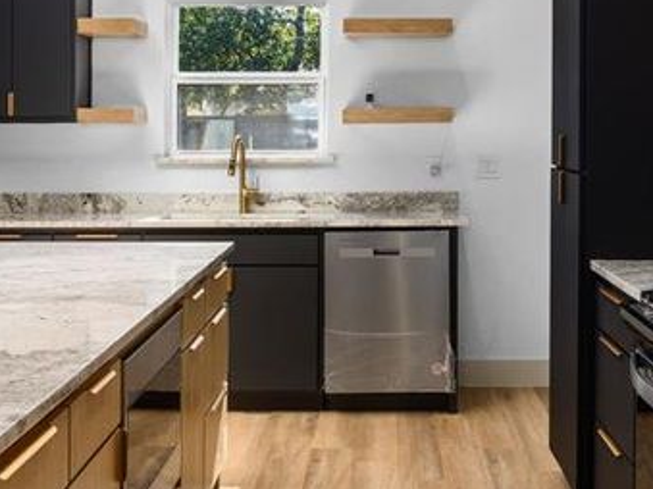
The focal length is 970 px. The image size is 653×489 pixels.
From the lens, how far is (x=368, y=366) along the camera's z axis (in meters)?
4.71

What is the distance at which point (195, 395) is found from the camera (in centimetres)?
307

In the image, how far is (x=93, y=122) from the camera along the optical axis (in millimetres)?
5100

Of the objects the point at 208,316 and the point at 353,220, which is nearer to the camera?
the point at 208,316

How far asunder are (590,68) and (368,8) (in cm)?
225

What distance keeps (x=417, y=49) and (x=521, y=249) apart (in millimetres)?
1201

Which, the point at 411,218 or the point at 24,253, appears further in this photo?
the point at 411,218

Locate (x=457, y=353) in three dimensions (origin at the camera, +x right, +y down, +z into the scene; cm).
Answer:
(66, 54, 488)

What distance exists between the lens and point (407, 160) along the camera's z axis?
515cm

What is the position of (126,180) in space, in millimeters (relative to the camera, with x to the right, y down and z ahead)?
(-1055, -355, 5282)

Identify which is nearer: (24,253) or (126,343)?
(126,343)

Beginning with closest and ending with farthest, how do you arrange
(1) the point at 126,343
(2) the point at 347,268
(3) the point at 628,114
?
1. (1) the point at 126,343
2. (3) the point at 628,114
3. (2) the point at 347,268

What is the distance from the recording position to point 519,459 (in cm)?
405

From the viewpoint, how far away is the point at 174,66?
5254mm

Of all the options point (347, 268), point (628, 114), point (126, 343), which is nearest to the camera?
point (126, 343)

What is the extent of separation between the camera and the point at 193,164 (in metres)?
5.24

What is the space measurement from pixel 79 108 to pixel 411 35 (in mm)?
1736

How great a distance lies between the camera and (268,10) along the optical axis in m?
5.21

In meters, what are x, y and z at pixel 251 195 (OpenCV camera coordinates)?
(-0.39, -0.27, 5.19)

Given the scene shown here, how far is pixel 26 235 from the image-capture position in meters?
4.80

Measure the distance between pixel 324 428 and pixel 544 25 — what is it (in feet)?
7.64

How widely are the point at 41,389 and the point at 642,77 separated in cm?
219

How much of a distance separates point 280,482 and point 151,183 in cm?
203
